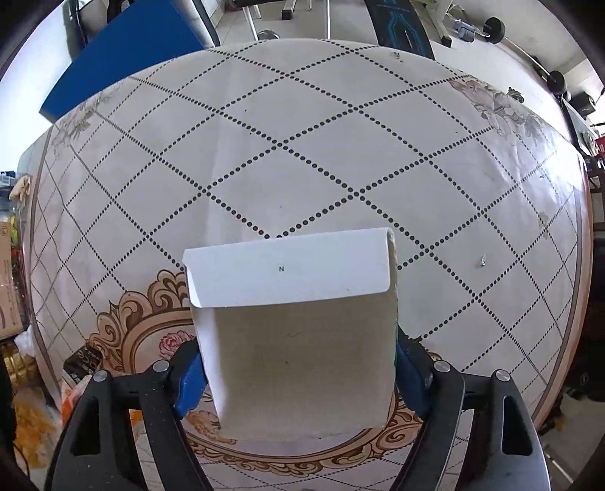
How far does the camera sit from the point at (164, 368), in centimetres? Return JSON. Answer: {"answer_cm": 7.2}
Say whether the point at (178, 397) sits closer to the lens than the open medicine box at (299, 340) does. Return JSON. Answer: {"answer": true}
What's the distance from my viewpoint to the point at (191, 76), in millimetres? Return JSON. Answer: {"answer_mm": 158}
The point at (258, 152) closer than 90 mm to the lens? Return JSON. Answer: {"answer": false}
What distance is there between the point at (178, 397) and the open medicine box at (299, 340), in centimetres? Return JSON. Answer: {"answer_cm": 5.0}
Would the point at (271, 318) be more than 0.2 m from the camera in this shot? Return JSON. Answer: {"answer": false}
